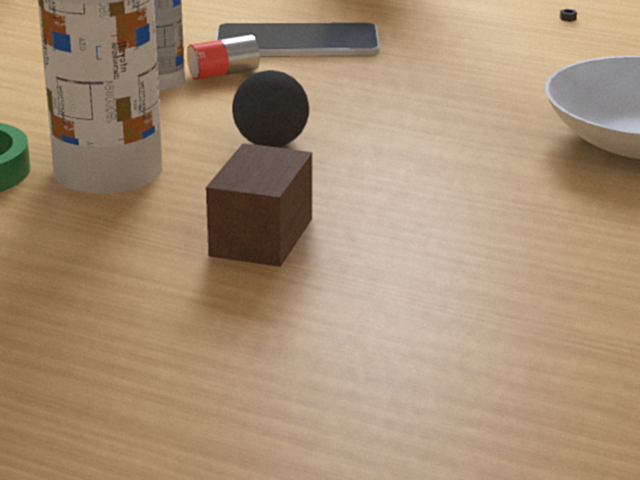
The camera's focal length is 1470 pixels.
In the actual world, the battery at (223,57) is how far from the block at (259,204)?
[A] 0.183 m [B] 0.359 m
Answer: B
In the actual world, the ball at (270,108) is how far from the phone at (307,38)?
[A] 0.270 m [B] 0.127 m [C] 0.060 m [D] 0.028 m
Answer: A
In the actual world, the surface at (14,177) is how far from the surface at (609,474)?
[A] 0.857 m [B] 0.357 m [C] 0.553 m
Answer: C
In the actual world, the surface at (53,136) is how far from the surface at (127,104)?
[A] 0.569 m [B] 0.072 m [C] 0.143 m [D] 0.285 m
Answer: B
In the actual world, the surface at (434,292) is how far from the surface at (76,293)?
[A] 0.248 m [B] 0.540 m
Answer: A
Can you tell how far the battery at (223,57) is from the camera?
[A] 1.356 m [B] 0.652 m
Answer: A
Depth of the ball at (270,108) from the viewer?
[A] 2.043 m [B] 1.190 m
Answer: B
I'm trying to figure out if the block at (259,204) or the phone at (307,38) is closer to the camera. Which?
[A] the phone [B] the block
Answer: B
